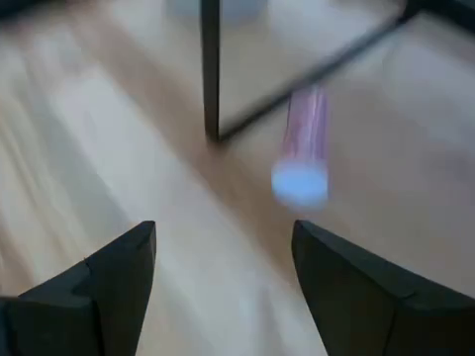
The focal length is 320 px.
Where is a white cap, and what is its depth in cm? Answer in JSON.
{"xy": [298, 177], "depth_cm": 17.5}
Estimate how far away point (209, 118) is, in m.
0.184
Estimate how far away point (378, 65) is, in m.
0.217
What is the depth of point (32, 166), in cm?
18.9
